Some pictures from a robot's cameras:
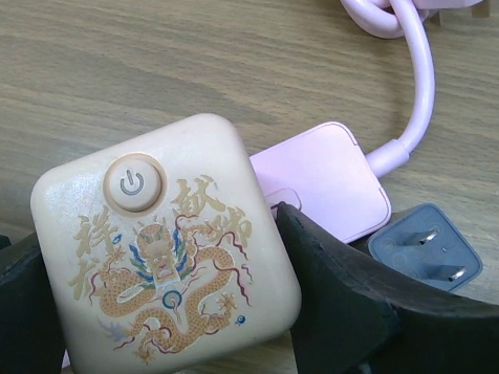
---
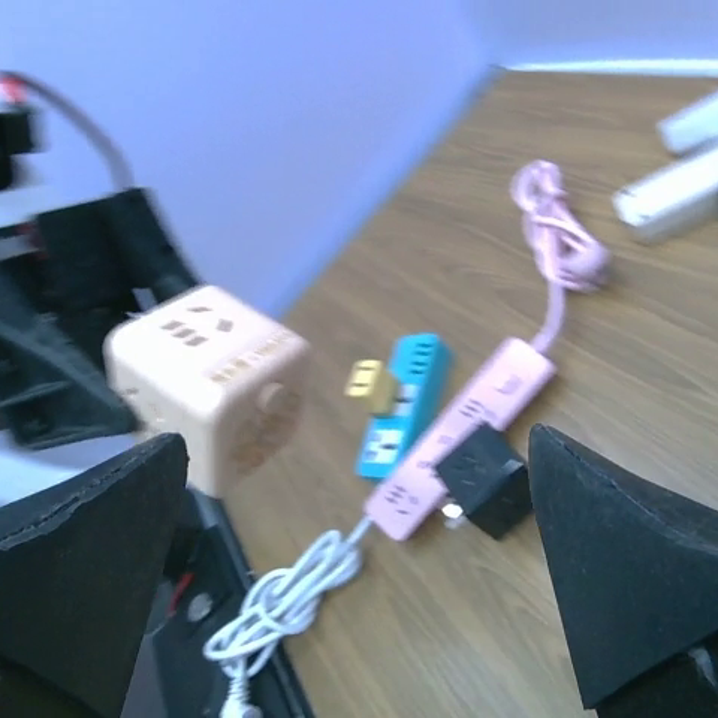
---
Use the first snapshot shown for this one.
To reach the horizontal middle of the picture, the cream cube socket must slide right.
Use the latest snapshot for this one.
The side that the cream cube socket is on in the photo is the left.
